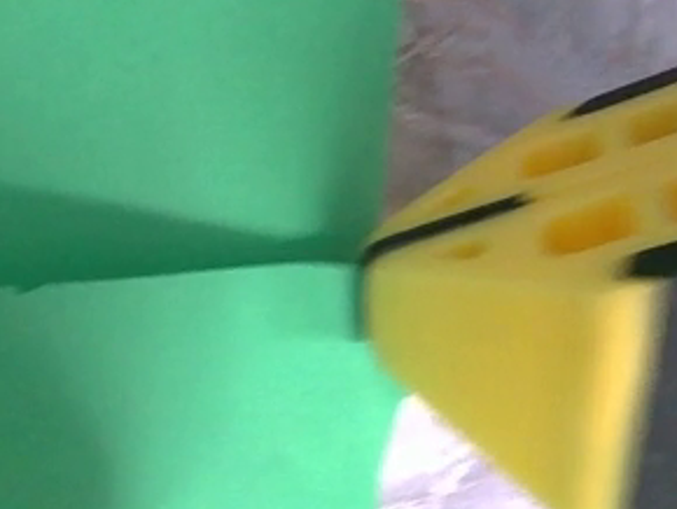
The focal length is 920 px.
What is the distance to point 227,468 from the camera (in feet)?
0.398

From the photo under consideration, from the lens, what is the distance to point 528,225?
4.37 inches

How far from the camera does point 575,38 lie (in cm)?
17.1

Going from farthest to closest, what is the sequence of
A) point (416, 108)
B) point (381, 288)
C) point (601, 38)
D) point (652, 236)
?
1. point (601, 38)
2. point (416, 108)
3. point (381, 288)
4. point (652, 236)

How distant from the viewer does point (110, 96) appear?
0.331ft

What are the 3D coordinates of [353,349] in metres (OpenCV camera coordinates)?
(0.002, 0.014, 0.137)

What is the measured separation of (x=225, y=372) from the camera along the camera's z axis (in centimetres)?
11.8

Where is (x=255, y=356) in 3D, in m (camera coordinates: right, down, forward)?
(-0.011, 0.014, 0.122)

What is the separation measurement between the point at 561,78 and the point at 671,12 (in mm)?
42

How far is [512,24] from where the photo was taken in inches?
6.14

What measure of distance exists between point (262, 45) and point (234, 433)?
5.1cm

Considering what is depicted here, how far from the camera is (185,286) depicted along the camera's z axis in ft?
0.366

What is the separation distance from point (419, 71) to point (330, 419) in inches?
2.10

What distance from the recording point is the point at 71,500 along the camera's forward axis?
0.104 meters

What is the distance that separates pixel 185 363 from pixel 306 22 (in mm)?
47

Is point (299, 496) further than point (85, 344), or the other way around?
point (299, 496)

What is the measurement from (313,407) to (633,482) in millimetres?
46

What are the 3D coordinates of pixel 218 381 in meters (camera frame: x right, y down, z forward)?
(-0.016, 0.016, 0.117)

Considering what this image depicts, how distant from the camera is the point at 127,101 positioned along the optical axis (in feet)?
0.337

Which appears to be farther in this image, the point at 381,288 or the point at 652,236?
the point at 381,288

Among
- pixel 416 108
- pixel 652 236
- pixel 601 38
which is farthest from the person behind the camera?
pixel 601 38

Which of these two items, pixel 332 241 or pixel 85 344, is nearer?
pixel 85 344

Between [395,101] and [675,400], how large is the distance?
0.060 metres
